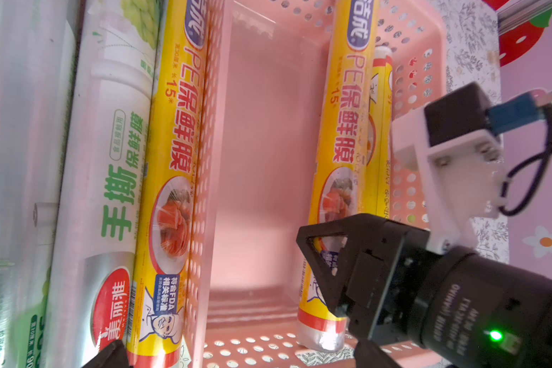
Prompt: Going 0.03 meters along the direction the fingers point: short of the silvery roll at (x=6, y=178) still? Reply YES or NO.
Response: YES

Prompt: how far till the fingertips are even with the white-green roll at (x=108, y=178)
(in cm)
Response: 8.3 centimeters ahead.

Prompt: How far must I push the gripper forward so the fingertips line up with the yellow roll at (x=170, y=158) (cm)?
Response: About 11.1 centimeters.

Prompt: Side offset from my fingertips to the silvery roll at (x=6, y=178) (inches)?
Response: My estimate is 5.3 inches to the left.

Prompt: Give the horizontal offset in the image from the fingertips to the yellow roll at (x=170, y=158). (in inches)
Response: My estimate is 2.2 inches to the left.

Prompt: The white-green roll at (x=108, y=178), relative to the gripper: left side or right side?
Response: Left, as far as I can tell.

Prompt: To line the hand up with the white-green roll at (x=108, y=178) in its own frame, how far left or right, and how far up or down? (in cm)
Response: It's 8.8 centimeters to the left and 3.7 centimeters up.

